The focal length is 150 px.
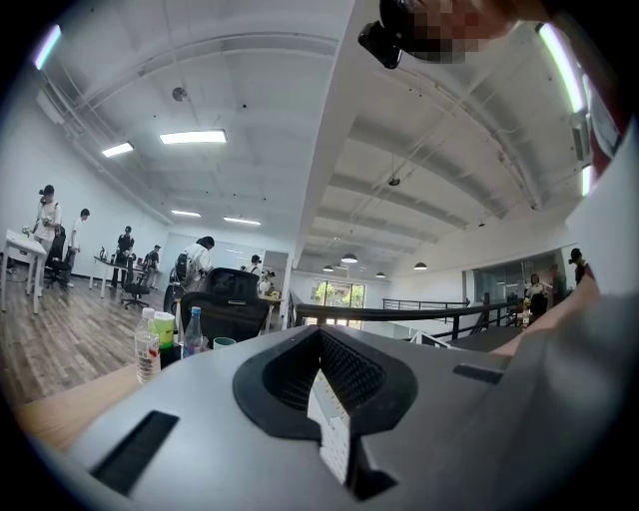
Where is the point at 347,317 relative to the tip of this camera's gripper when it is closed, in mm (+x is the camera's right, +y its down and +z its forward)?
(191, 368, 820)

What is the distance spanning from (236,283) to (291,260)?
4.776 metres

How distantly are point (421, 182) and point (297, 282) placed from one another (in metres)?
5.493

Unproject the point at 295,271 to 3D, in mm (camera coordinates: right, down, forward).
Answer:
(-945, 786, 6304)

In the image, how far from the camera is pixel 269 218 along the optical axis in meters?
5.484

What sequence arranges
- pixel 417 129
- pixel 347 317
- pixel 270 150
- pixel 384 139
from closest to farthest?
pixel 347 317
pixel 417 129
pixel 384 139
pixel 270 150

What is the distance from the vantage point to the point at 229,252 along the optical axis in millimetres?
4959

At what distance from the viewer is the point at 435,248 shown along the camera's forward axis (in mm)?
5197

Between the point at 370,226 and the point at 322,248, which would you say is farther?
the point at 322,248

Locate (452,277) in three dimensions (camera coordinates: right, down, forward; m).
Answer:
(4.908, 0.893, 4.364)

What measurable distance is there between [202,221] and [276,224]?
2915 mm

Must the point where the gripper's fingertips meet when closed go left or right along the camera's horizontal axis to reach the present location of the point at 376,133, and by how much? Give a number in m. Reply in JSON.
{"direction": "right", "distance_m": 0.975}

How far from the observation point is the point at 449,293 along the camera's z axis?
4388mm

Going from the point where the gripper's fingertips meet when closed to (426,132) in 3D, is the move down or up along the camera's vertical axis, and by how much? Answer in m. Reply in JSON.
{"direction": "up", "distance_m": 2.010}

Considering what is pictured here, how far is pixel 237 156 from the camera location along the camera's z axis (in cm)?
278.4

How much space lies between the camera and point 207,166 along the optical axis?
301.3 cm

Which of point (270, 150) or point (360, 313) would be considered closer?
point (360, 313)

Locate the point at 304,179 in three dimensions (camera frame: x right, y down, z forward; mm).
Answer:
(-324, -1807, 3439)

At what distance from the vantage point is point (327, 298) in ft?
20.366

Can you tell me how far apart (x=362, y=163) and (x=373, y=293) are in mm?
5408

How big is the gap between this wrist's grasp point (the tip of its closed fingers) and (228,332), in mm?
861

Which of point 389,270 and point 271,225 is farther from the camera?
point 389,270

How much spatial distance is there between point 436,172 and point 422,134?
853 mm

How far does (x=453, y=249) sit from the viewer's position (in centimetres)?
443.4

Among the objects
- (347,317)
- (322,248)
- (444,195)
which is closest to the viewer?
(347,317)

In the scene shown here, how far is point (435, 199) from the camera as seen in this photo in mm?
3323

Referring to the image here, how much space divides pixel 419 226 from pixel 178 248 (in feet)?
29.776
